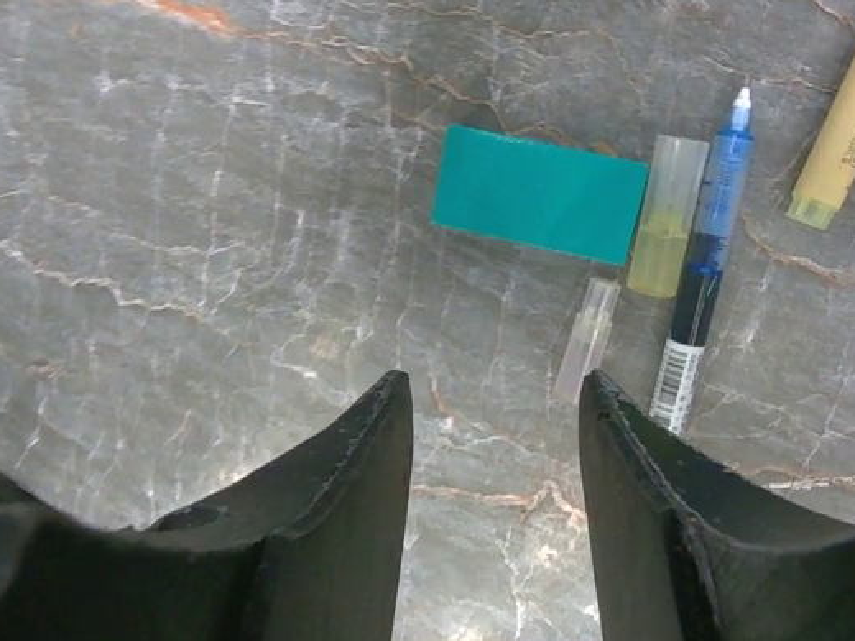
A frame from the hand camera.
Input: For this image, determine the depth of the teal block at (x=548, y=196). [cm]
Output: 17.1
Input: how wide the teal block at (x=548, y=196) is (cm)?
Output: 2.4
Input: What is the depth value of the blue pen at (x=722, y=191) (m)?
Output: 0.169
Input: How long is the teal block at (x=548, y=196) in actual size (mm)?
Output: 49
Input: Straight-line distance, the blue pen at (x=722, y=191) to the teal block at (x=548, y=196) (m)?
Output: 0.041
